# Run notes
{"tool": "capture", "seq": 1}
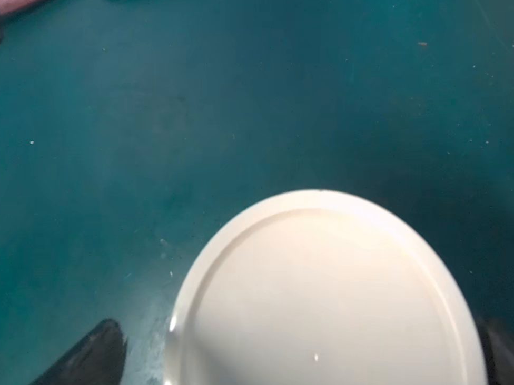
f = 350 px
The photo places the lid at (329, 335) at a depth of 8.8 cm.
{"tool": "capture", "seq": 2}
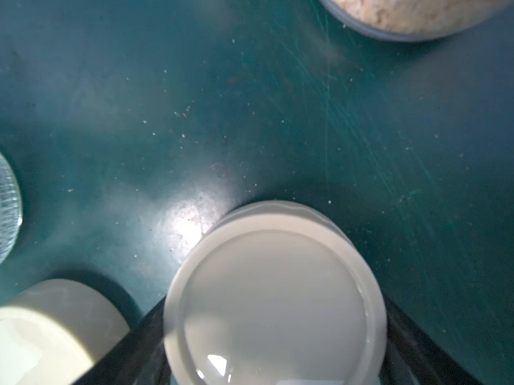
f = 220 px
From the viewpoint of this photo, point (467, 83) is 7.5 cm away.
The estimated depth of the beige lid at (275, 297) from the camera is 7.3 cm.
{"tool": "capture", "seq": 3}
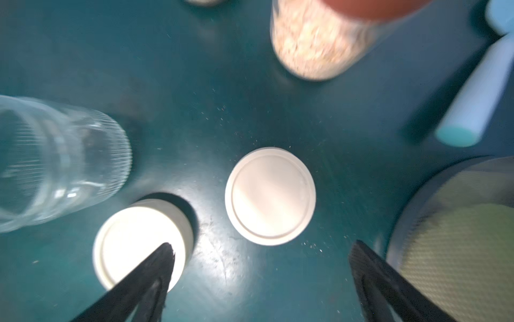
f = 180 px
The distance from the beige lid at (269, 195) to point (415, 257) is 14.0 cm.
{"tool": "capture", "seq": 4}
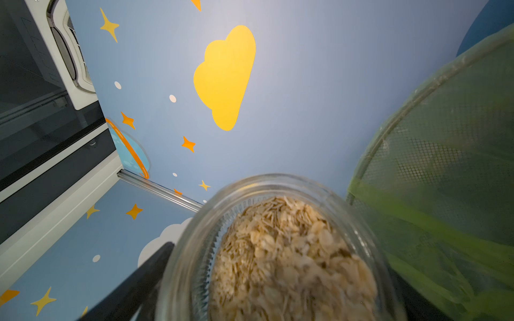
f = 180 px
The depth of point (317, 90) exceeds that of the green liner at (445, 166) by 19.4 cm.
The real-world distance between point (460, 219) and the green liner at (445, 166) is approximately 5.9 cm.
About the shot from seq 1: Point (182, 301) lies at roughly 9.9 cm from the camera.
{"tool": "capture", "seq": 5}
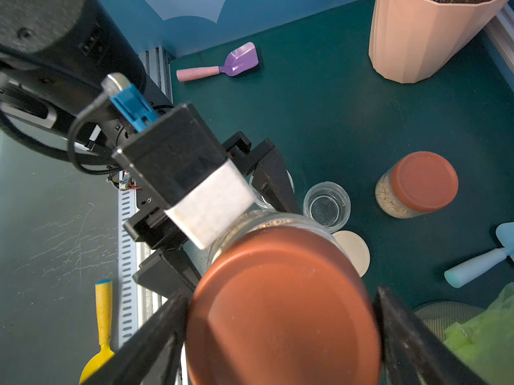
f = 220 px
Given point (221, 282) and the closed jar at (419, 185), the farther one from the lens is the closed jar at (419, 185).
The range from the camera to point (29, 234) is 54.4 cm.
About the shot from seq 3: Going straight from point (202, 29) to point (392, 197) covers 23.9 cm.
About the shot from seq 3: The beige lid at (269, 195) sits 16.3 cm from the camera.
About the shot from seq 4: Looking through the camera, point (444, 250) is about 19.5 cm away.
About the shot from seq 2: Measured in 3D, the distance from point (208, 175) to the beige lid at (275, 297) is 5.5 cm.
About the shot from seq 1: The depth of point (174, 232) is 19.7 cm.
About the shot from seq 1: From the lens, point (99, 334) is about 9.8 cm away.
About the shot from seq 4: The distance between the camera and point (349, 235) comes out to 7.8 cm.
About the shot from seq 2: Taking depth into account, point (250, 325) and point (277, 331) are 0.9 cm apart.
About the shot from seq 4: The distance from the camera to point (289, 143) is 48.9 cm.
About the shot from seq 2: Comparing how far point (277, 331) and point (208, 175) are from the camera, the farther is point (208, 175).
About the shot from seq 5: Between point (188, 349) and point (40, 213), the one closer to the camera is point (188, 349).
